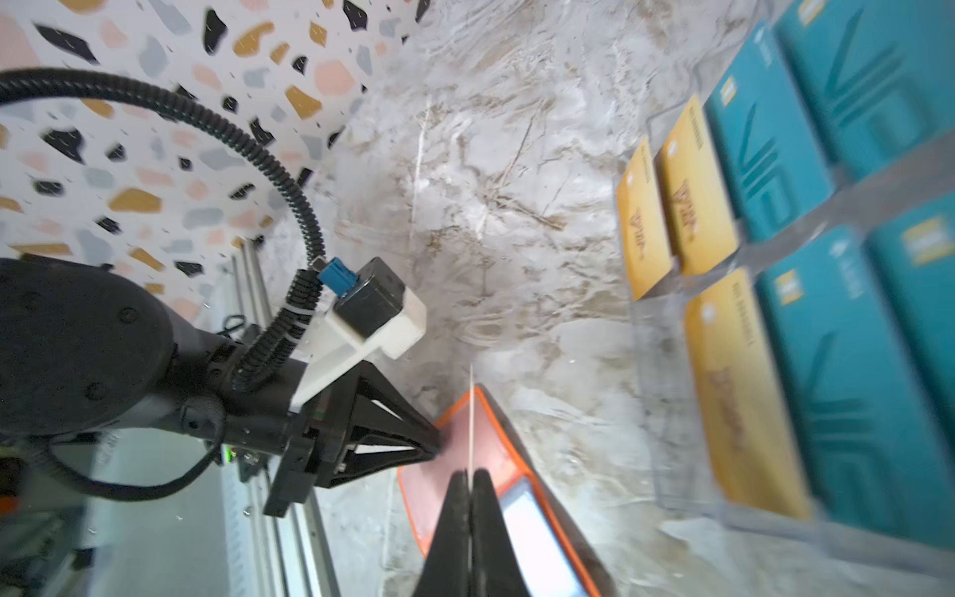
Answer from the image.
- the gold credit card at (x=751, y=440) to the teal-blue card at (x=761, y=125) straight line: 0.124 m
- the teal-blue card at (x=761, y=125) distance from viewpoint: 0.141 m
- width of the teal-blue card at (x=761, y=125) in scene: 0.040 m
